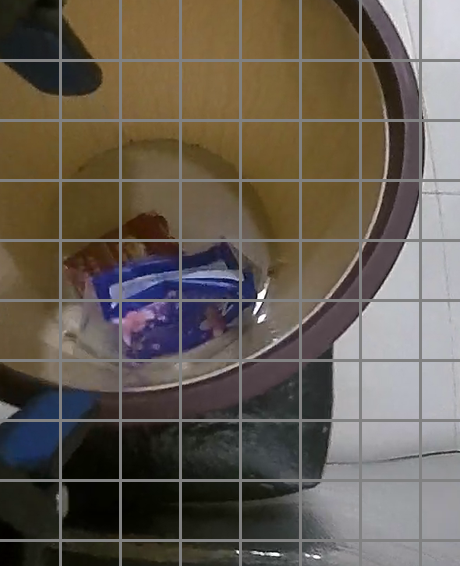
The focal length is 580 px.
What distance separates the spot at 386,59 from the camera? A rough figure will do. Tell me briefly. I'd say 232 mm.
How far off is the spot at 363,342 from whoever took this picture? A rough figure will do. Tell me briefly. Depth: 717 mm.
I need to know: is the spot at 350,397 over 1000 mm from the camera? no
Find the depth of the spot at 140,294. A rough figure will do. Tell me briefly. Roughly 394 mm from the viewpoint.
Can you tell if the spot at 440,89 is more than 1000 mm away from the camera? no
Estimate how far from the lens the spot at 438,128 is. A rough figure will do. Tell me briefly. It's roughly 780 mm from the lens.
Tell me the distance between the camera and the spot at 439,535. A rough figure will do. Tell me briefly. 320 mm or so.
